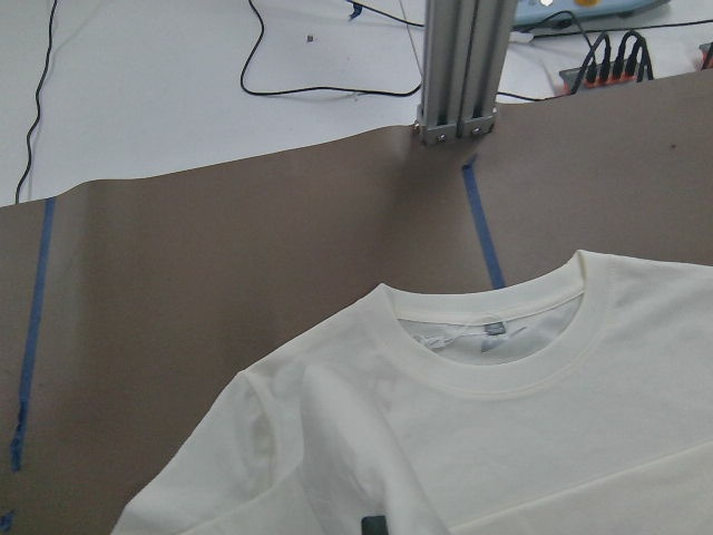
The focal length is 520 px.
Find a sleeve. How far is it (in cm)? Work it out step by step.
Pixel: (218, 470)
Edges: (177, 453), (240, 505)
Size in the image = sqrt((240 - 177)**2 + (505 - 453)**2) = 82 px
Physical size ~ 6.3 cm
Distance from the camera = focal length * physical size / size in the image = 520 * 6.3 / 82 = 40.0 cm
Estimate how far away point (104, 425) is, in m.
0.407
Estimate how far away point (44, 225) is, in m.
0.498
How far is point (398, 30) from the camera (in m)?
0.712
